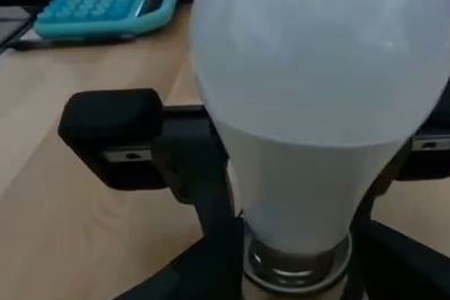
fingertips → the lightbulb (centimetres):
7
